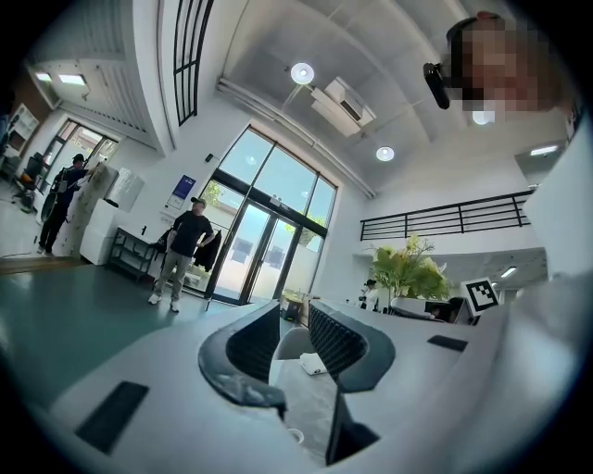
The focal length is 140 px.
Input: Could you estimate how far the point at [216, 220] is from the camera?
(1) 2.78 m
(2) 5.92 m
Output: (1) 2.78 m
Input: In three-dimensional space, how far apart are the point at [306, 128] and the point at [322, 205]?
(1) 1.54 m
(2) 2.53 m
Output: (2) 2.53 m
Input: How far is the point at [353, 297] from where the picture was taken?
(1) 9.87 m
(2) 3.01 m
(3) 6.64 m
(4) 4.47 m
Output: (4) 4.47 m
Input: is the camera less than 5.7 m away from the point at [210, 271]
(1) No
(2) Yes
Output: (2) Yes
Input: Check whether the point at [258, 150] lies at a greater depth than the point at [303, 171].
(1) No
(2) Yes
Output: (1) No
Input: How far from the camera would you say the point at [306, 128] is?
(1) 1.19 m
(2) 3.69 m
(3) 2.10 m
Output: (2) 3.69 m
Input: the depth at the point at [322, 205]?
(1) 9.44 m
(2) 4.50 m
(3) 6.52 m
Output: (2) 4.50 m
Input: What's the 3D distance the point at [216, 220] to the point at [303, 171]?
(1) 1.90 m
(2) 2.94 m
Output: (2) 2.94 m
